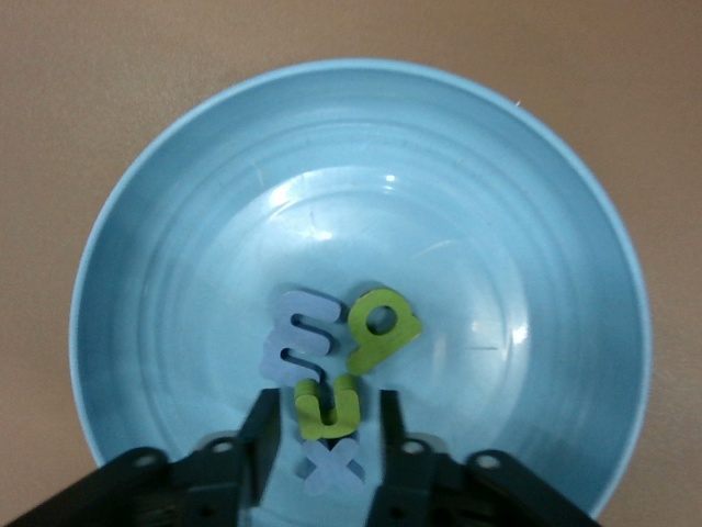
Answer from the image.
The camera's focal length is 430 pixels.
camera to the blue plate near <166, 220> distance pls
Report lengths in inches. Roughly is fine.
Roughly 6in.

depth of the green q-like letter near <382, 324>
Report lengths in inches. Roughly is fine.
About 6in.

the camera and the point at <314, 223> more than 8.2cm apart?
Yep

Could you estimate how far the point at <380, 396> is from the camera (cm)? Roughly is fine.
15cm.

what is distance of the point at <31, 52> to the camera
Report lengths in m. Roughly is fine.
It's 0.17m away.

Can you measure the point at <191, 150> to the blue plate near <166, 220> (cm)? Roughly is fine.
roughly 3cm

